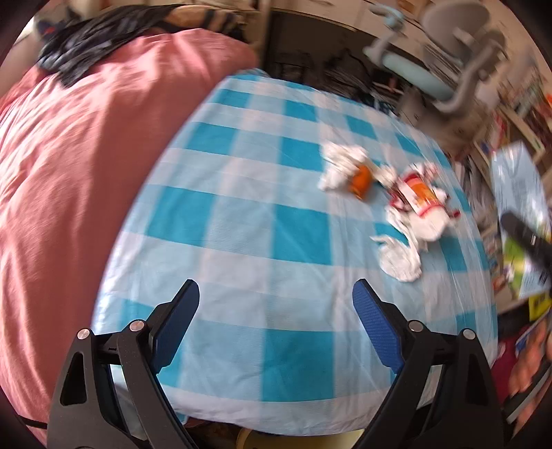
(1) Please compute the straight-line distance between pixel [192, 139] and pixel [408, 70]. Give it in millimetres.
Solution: About 701 millimetres, straight-line.
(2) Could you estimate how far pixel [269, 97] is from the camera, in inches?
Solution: Around 12.0 inches.
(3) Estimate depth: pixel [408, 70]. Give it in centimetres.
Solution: Estimated at 44.8 centimetres.
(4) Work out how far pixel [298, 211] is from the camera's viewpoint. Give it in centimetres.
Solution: It's roughly 19.8 centimetres from the lens.
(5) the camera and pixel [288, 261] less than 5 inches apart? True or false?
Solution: False
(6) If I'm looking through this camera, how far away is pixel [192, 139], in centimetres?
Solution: 22.5 centimetres, roughly.
